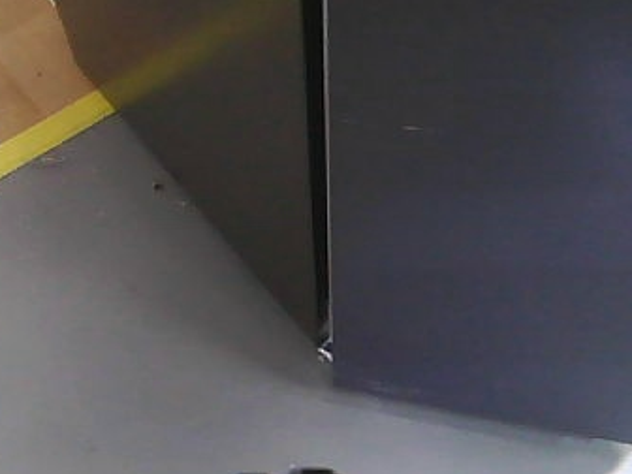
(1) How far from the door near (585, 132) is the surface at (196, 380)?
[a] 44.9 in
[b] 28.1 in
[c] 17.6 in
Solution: [b]
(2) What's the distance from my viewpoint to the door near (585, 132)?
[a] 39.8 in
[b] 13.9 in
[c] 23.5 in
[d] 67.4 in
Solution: [c]
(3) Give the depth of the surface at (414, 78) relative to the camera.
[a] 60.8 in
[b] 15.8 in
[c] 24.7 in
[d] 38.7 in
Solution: [c]
